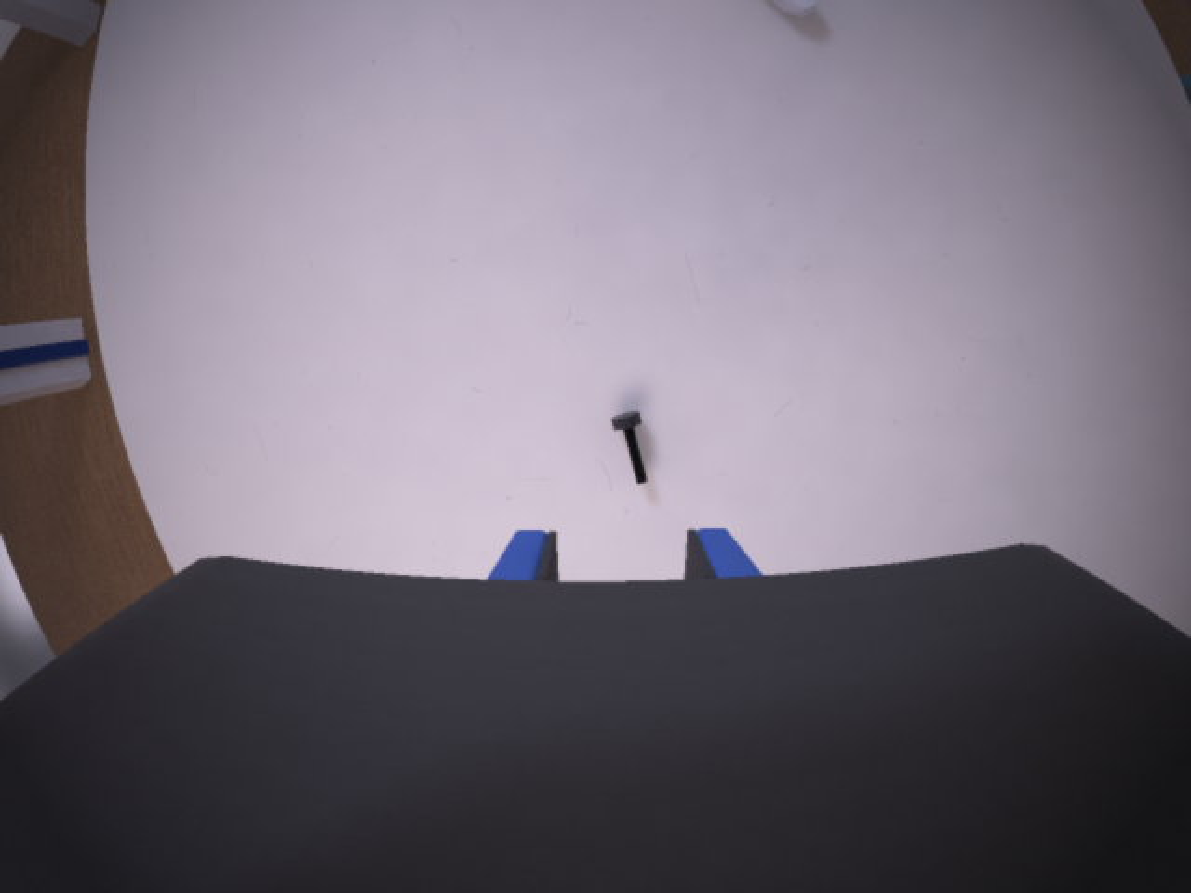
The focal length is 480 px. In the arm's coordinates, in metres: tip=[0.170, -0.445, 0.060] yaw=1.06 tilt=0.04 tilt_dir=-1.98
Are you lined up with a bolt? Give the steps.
Bolt: at (631, 441)
Where the gripper would land: (622, 481)
Offset right in the picture ≈ 0.003 m
Offset up in the picture ≈ 0.015 m
Picture right, in the arm's axes = (cos(yaw), sin(yaw)) = (cos(1.06), sin(1.06)) = (0.489, 0.872)
Picture up, in the arm's axes = (-sin(yaw), cos(yaw)) = (-0.872, 0.489)
Move = offset right × picture right + offset up × picture up = 0.003 × (0.489, 0.872) + 0.015 × (-0.872, 0.489) = (-0.012, 0.010) m
Target = tip + move = (0.170, -0.445) + (-0.012, 0.010) = (0.158, -0.435) m
Distance to move = √((-0.012)² + 0.010²) = 0.016 m
Lined up (within 0.02 m)? 0.016 < 0.02, so yes
